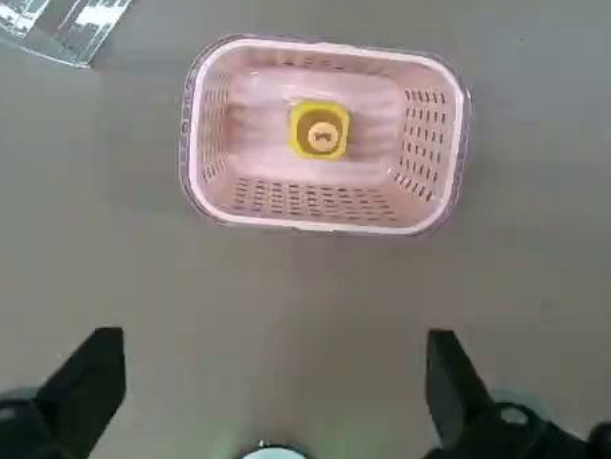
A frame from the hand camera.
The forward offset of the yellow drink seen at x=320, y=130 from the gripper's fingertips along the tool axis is 34.6 centimeters.
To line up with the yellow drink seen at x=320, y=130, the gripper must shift right.
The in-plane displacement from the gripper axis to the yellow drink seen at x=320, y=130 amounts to 1.6 centimeters right and 4.4 centimeters up.
